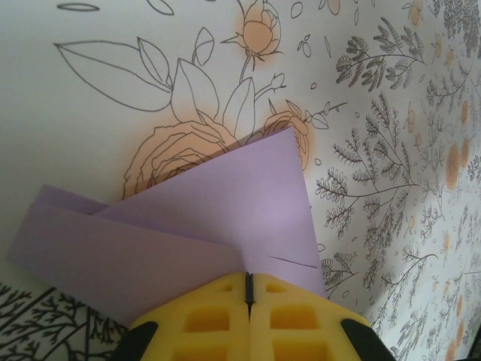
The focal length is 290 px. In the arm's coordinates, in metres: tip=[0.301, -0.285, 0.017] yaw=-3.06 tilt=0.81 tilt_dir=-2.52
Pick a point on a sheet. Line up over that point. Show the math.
Sheet: pixel (91, 68)
Spot straight below the gripper: (240, 284)
Error right in the picture: about -0.043 m
Error up in the picture: about 0.062 m
Picture right, in the arm's axes = (cos(yaw), sin(yaw)) = (cos(-3.06), sin(-3.06)) = (-0.997, -0.082)
Picture up, in the arm's axes = (-sin(yaw), cos(yaw)) = (0.082, -0.997)
Move = error right * picture right + error up * picture up = -0.043 * (-0.997, -0.082) + 0.062 * (0.082, -0.997) = (0.048, -0.058) m
New position = tip + move = (0.301, -0.285) + (0.048, -0.058) = (0.349, -0.343) m
Distance to move = sqrt(0.048^2 + (-0.058)^2) = 0.075 m
Lined up already (within 0.02 m)? 0.075 >= 0.02, so no
